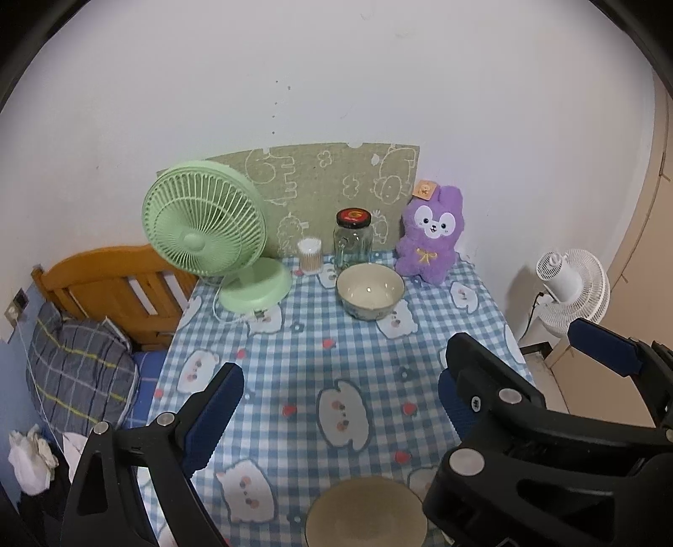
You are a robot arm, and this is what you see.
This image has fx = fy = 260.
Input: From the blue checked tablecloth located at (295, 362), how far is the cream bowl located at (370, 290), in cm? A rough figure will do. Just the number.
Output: 20
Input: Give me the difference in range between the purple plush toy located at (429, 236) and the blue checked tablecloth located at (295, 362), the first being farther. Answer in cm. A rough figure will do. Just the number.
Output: 8
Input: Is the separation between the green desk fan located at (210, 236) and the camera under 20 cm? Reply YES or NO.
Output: NO
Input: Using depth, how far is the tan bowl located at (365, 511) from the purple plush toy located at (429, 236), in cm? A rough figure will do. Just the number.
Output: 50
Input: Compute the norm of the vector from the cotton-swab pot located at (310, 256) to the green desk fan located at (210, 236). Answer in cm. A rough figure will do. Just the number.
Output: 25
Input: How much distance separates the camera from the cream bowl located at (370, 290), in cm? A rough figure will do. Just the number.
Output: 51
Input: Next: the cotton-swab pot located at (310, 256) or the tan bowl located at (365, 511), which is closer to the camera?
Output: tan bowl
